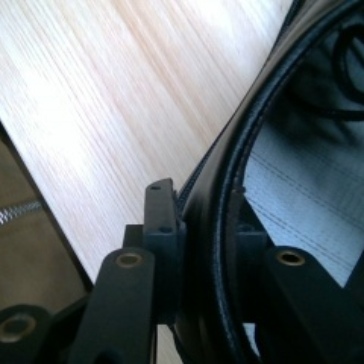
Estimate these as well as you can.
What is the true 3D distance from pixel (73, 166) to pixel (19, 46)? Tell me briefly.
Around 7.3 cm.
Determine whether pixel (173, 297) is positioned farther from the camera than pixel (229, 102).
no
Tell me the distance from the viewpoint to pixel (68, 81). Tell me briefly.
It's about 17.0 cm away.
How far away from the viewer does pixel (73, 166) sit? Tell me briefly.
The camera is 16.8 cm from pixel (73, 166).
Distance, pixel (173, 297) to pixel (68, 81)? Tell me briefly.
I'd say 13.5 cm.
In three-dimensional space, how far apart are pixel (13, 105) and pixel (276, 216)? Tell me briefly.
It comes to 14.8 cm.
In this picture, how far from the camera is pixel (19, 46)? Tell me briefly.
17.2 cm.
